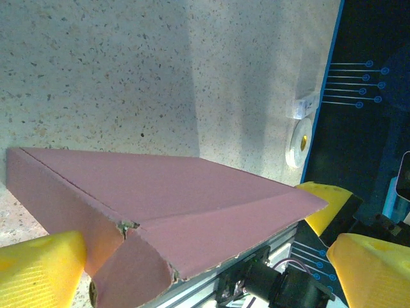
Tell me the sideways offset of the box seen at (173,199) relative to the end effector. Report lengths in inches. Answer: left: 0.7
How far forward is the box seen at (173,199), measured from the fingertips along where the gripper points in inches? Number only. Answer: 1.2
